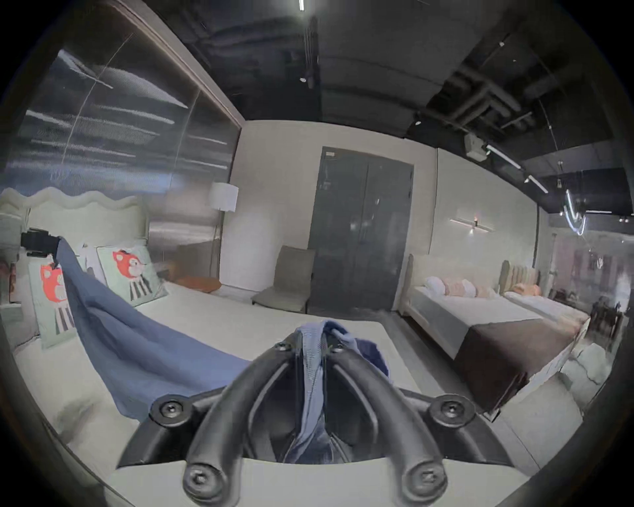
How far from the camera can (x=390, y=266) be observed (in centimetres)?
269.8

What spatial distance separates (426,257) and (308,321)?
2.219 m

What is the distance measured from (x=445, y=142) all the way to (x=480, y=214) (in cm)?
141.3

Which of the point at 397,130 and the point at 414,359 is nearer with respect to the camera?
the point at 414,359

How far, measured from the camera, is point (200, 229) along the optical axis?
6.971 ft

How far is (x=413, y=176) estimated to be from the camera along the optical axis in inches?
98.90

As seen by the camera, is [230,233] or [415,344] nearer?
[415,344]

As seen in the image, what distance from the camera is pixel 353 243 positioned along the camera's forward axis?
8.790ft

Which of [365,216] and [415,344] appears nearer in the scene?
[415,344]

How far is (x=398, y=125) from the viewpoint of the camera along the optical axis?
7.035 ft

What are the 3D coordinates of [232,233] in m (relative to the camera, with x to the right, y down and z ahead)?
(-1.284, -0.316, 2.665)

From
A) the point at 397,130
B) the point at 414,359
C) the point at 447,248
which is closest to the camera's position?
the point at 414,359

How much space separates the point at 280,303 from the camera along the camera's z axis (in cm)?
148.1

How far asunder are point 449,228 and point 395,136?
68.19 inches

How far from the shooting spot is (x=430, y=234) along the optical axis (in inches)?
102.13

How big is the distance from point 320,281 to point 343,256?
505 millimetres

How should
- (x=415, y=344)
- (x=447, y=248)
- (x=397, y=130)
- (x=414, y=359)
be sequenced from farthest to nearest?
(x=447, y=248), (x=397, y=130), (x=415, y=344), (x=414, y=359)

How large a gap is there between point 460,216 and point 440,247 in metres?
0.685

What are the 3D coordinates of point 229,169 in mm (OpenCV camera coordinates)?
(-1371, -1346, 2562)

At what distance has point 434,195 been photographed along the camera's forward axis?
99.23 inches

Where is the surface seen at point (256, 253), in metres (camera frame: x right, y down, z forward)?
(-0.896, -0.009, 2.682)

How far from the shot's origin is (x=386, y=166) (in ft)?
8.256

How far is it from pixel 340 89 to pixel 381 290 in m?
2.837
